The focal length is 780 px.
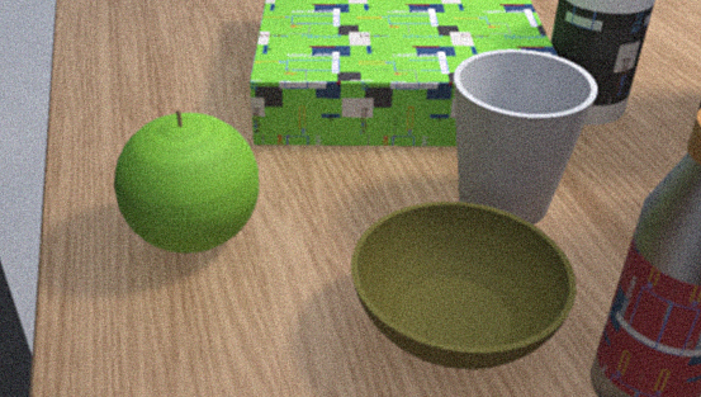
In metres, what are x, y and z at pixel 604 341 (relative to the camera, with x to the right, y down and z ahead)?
(0.112, 0.063, 0.351)

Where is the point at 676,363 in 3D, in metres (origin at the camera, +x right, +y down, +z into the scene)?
(0.132, 0.067, 0.323)

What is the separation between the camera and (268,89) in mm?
494

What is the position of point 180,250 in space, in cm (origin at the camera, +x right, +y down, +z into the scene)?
(-9.0, 2.8, 40.8)

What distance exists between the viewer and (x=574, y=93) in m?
0.44

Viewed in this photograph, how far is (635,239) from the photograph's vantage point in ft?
1.04

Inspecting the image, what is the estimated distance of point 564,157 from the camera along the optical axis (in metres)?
0.43

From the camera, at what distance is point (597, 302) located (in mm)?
410

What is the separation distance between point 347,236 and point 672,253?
19.3cm

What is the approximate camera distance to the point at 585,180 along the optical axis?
49.6cm

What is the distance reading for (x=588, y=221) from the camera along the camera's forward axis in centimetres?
46.3

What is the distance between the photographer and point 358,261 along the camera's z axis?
1.238ft

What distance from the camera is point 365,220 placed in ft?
1.51

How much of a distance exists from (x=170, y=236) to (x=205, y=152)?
0.05 metres
